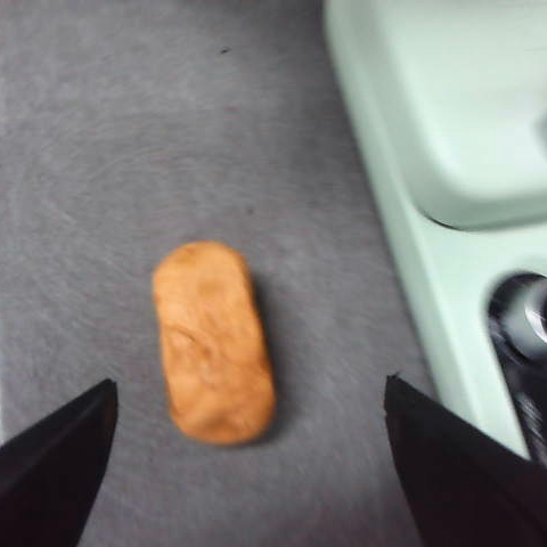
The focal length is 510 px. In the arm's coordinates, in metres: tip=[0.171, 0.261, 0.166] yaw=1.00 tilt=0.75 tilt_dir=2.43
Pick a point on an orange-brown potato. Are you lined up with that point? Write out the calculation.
Orange-brown potato: at (214, 340)
Going straight down, the gripper lands at: (217, 430)
Offset right in the image: about -0.004 m
Offset up in the image: about 0.037 m
Image right, in the arm's axes = (cos(yaw), sin(yaw)) = (cos(1.00), sin(1.00)) = (0.540, 0.841)
Image up, in the arm's axes = (-sin(yaw), cos(yaw)) = (-0.841, 0.540)
Move = offset right * image right + offset up * image up = -0.004 * (0.540, 0.841) + 0.037 * (-0.841, 0.540) = (-0.033, 0.017) m
New position = tip + move = (0.171, 0.261) + (-0.033, 0.017) = (0.138, 0.278) m
Length of the move = sqrt((-0.033)^2 + 0.017^2) = 0.037 m
Lined up (within 0.02 m)? 0.037 >= 0.02, so no
